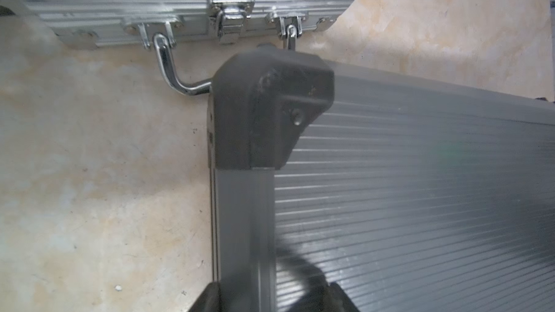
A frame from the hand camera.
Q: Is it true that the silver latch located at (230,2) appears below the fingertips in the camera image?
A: no
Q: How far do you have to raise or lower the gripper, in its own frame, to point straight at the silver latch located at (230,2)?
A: 0.114 m up
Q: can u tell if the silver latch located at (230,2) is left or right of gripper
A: left
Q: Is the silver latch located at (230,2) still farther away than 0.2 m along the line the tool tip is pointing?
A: no
